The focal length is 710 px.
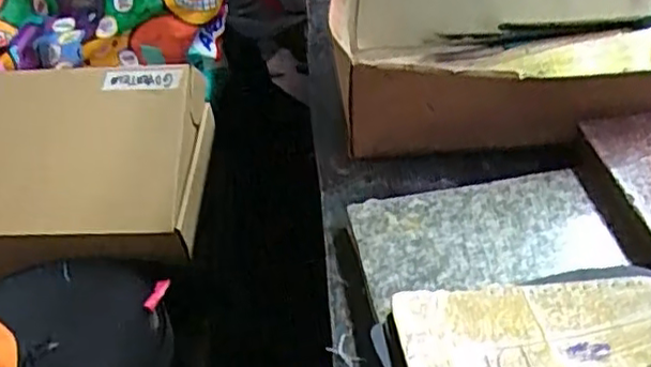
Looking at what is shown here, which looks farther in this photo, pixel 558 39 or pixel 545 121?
pixel 558 39

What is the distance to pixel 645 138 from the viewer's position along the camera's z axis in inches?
18.13

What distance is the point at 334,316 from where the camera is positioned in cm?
41.8

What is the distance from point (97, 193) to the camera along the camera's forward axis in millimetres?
914

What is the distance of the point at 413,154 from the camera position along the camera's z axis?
20.50 inches

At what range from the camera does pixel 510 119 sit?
491mm

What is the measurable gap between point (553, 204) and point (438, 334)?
0.15 meters

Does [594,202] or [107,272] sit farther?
[107,272]

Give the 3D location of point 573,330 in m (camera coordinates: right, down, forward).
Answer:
(0.127, 0.075, 0.354)

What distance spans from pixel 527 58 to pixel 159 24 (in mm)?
605

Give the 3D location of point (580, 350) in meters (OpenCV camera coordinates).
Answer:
(0.127, 0.083, 0.343)

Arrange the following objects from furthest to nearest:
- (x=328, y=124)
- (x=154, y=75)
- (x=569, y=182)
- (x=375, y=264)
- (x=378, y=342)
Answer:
(x=154, y=75) → (x=328, y=124) → (x=569, y=182) → (x=375, y=264) → (x=378, y=342)

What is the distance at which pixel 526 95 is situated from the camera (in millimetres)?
470

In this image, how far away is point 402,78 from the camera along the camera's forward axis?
470 millimetres

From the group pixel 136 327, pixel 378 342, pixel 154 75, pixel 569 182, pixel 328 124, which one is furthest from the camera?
pixel 154 75

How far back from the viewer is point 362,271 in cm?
42.2

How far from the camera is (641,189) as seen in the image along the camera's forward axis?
0.42 metres

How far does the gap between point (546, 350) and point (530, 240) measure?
9.5 cm

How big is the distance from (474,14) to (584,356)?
0.42m

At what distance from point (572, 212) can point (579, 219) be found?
1.0cm

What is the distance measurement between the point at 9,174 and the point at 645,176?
29.64 inches

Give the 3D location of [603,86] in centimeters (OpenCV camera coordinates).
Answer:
(18.3, -6.4, 46.0)

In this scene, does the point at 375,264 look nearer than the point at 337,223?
Yes
